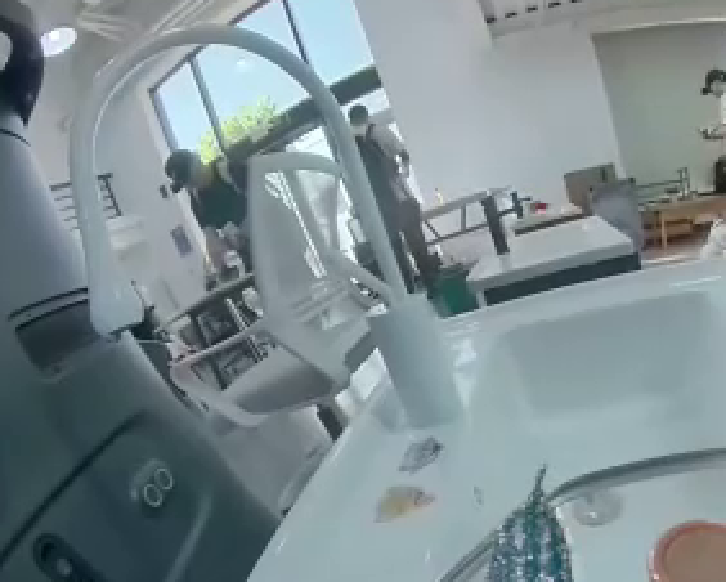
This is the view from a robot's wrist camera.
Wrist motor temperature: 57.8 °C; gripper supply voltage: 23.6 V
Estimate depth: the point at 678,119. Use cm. 362.0
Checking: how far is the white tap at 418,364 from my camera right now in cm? 33.1
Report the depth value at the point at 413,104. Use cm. 476.7
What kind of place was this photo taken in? A bright room with a white sink
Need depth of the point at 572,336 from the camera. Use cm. 46.8
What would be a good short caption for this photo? Tilted view over a sink in a busy workspace
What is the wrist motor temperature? The wrist motor temperature is 57.8 °C.
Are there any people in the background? Yes, there are people standing in the background.
